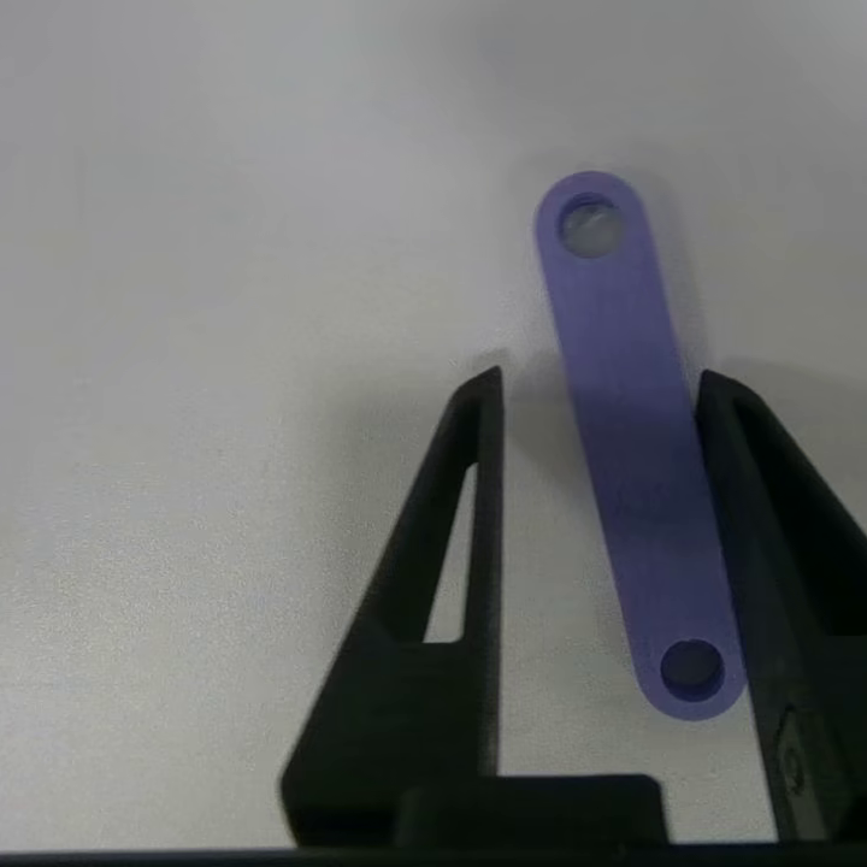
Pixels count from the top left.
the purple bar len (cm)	9
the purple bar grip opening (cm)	2
